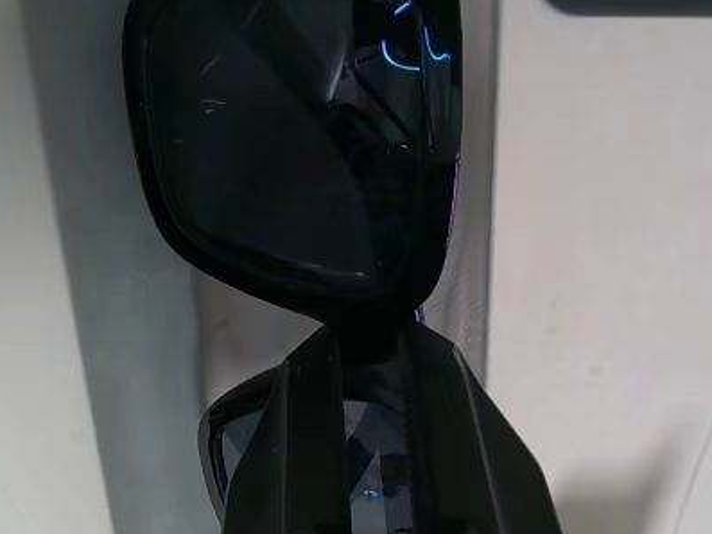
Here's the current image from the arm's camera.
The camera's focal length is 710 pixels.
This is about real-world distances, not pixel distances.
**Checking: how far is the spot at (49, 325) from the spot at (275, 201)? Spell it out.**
Seven centimetres

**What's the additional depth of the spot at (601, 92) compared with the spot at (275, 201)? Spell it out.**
Thirteen centimetres

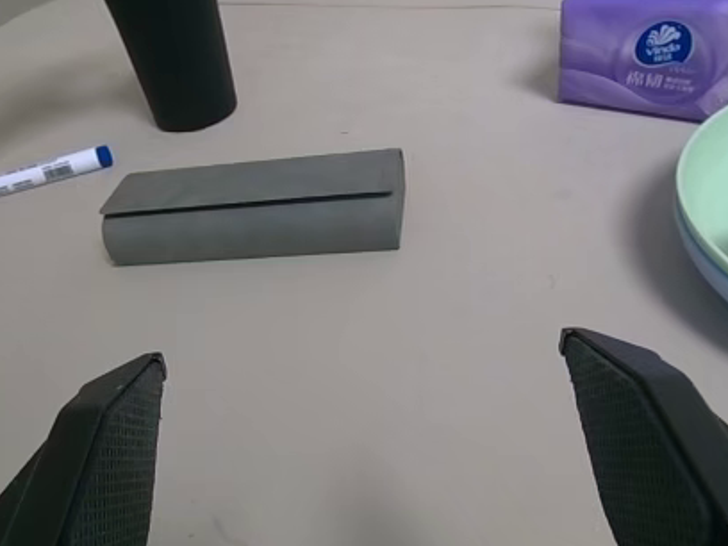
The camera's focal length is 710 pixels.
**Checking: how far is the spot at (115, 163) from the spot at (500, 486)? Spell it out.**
Thirty-five centimetres

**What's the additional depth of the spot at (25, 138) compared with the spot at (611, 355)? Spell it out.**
Forty-one centimetres

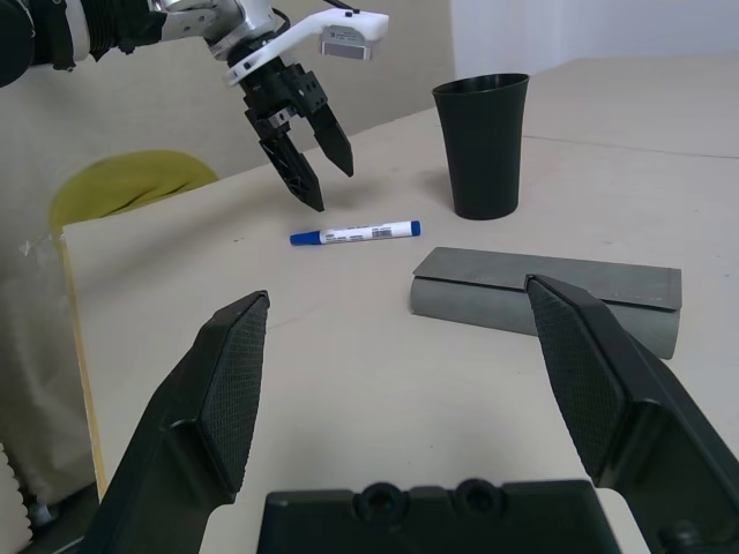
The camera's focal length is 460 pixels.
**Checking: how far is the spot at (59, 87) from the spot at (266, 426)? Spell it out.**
Ninety-three centimetres

